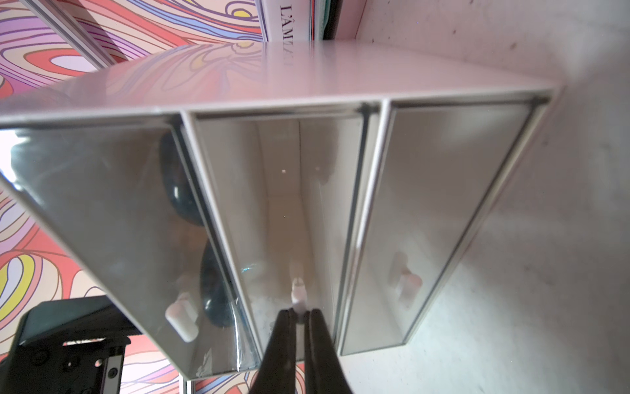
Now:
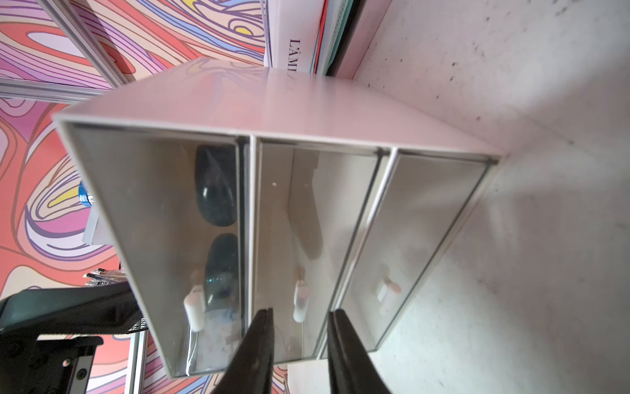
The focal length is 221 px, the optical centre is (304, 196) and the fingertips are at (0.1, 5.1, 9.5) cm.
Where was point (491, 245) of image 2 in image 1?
[542, 220]
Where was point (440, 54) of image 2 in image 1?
out of view
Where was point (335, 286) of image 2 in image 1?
[340, 282]
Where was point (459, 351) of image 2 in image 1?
[501, 353]
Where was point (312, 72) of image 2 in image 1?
[310, 40]
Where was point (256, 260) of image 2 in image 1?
[238, 261]
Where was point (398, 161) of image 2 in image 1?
[394, 118]
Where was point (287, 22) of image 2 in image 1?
out of view
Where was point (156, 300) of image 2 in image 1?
[143, 310]
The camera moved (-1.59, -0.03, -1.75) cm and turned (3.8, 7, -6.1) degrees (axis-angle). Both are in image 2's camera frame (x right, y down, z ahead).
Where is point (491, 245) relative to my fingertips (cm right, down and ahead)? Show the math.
In image 1: (542, 220)
Lens distortion: small
With the camera's turn undone = (542, 220) rotated by (-3.8, -7, 6.1) degrees = (489, 253)
Disparity in y = 253 - 245 = 8 px, too small to triangulate
Estimated depth ≈ 9.2 cm
Right of the camera = (x - centre x) × depth / focal length = (491 - 304) × 9.2 / 221 = 7.8 cm
Down from the camera = (y - centre y) × depth / focal length = (245 - 196) × 9.2 / 221 = 2.0 cm
From the fingertips = (right, down, depth) - fingertips = (7.8, 2.0, 9.2) - (0.1, 5.1, 9.5) = (7.7, -3.1, -0.3) cm
Between the fingers? no
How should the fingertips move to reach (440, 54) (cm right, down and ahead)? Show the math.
In image 1: out of view, so can't triangulate
Estimated depth ≈ 11.8 cm
Right of the camera ≈ 7.3 cm
Down from the camera ≈ -7.1 cm
From the fingertips = (right, down, depth) - fingertips = (7.3, -7.1, 11.8) - (0.1, 5.1, 9.5) = (7.2, -12.2, 2.3) cm
Between the fingers? no
